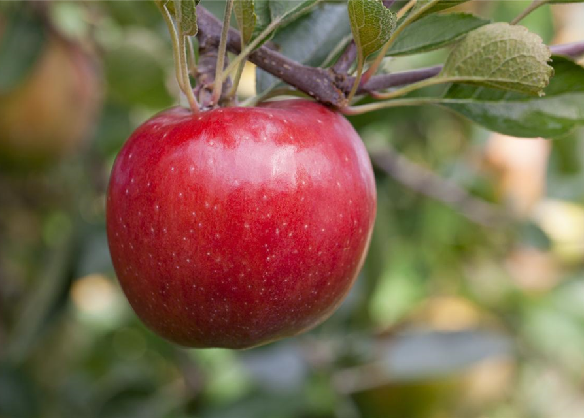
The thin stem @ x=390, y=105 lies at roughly 31.9 cm from the camera.
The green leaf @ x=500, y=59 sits 29.1 cm from the camera.
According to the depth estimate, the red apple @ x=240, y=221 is 28.2 cm from the camera.
